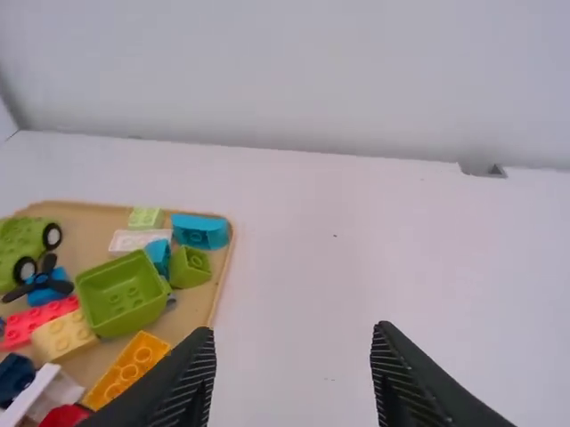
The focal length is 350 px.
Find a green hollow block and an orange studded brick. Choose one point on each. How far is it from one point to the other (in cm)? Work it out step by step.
Green hollow block: at (123, 294), depth ≈ 32.7 cm
Orange studded brick: at (134, 365), depth ≈ 27.8 cm
Offset in the image plane ≈ 5.6 cm
Depth offset = 32.7 − 27.8 = 4.9 cm
Total distance = √(offset in the image plane² + depth offset²) = √(5.6² + 4.9²) = 7.4 cm
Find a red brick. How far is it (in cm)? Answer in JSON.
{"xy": [40, 321], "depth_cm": 31.1}
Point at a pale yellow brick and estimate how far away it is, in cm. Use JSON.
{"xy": [65, 336], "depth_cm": 29.1}
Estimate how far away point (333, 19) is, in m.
0.45
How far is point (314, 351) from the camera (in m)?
0.32
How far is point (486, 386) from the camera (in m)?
0.30
